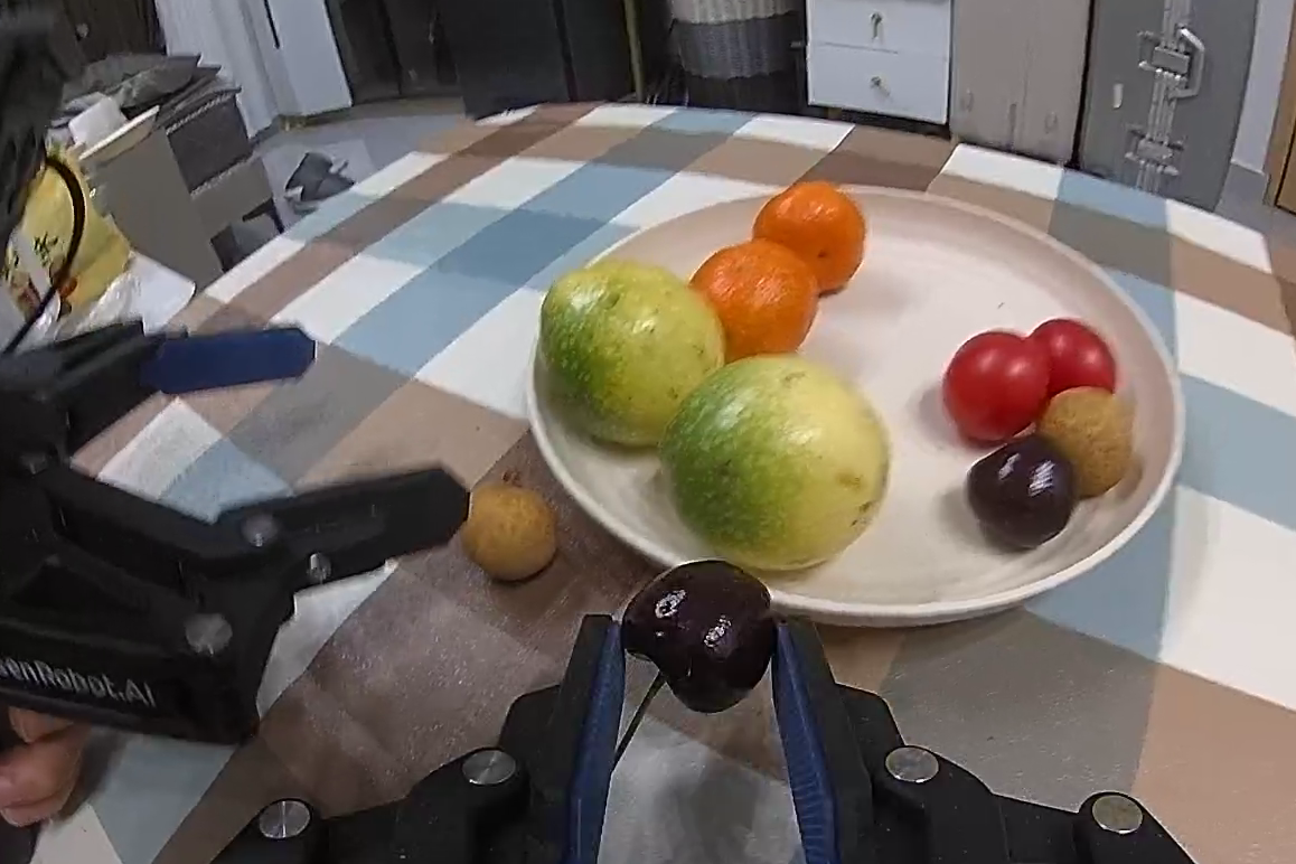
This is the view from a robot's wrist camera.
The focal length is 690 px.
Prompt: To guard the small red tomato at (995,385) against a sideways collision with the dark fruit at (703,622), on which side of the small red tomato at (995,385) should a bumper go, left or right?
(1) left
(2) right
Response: (1) left

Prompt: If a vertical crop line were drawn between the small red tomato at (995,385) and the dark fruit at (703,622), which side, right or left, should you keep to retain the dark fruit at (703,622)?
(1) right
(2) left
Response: (2) left

